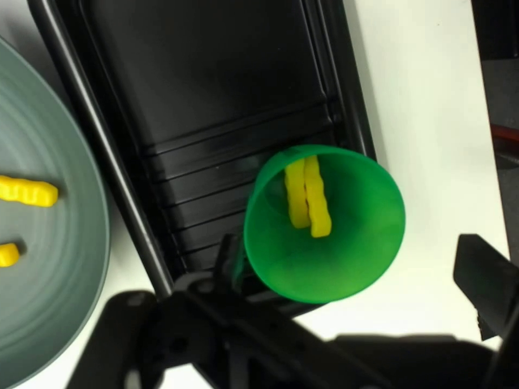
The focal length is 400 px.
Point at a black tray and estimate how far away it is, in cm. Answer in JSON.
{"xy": [210, 82], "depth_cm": 24.2}
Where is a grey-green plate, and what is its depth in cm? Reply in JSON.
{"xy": [6, 315], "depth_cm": 26.4}
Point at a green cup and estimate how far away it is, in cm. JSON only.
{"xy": [315, 270], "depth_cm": 21.7}
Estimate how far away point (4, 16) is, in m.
0.226
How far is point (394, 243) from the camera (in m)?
0.197
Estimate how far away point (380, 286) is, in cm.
29.7
